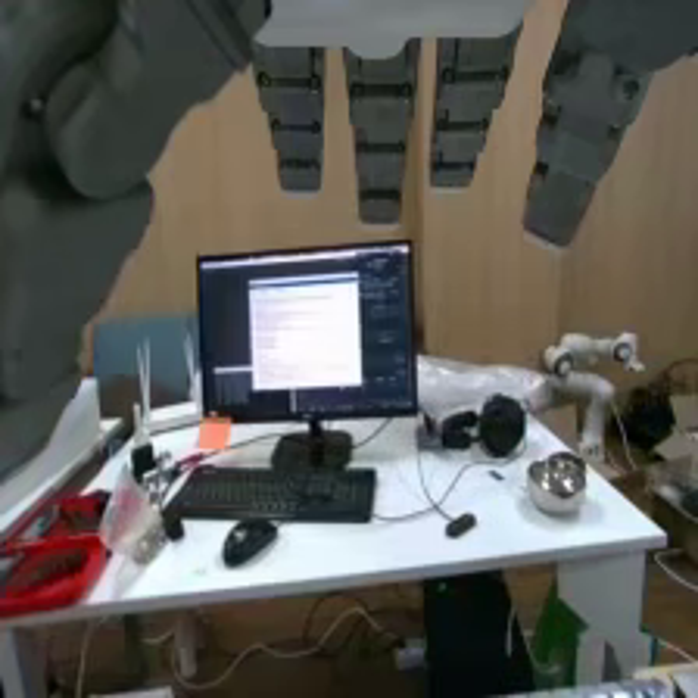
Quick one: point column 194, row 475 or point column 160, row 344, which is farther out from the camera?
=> point column 160, row 344
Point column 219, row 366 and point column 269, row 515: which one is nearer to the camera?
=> point column 269, row 515
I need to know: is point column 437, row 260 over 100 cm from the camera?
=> yes
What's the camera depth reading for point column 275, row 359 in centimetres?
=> 107.5
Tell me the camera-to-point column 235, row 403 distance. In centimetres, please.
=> 108.6
